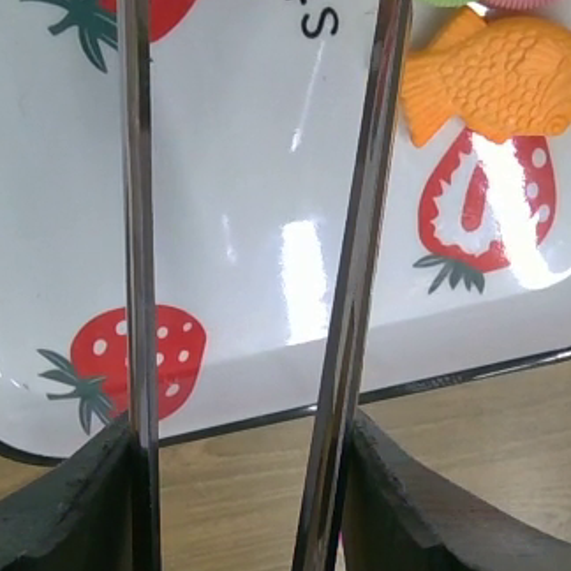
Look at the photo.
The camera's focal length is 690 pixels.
Suppose a camera move to centre the fish cookie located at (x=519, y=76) is too small. Which side of centre will the fish cookie still be on, right or left?
=> Right.
Would swinging the camera right bring the fish cookie closer to the middle of the image?
=> Yes.
